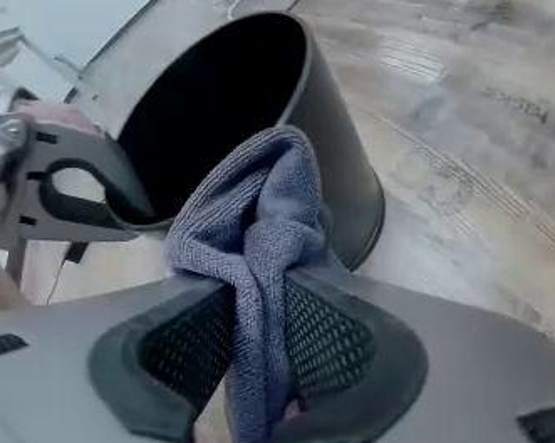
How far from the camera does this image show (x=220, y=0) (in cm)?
96.9

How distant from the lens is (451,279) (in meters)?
0.27

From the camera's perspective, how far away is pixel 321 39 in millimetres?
501

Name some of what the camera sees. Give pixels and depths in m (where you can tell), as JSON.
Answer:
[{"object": "blue-grey woven cloth", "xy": [250, 203], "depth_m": 0.111}, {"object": "round black plastic trash bin", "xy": [336, 156]}]

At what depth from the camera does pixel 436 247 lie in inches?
11.39

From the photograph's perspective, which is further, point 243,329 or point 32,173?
point 32,173

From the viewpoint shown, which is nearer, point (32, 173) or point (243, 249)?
point (243, 249)

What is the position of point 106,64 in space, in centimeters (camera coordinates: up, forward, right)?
(139.1, 179.7, -166.0)

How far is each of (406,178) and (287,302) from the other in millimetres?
289

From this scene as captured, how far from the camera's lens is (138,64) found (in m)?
1.19

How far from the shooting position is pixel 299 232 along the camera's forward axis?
11.2 cm

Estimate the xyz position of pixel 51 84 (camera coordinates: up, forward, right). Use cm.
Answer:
(128.2, 186.5, -246.2)

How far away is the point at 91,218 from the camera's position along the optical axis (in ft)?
0.60

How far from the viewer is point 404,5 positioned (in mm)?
404

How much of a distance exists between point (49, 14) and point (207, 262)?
3912 mm

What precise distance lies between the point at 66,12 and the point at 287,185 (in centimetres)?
385.8

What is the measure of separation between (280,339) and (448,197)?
0.29 metres

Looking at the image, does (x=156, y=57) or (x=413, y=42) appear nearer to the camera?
(x=413, y=42)
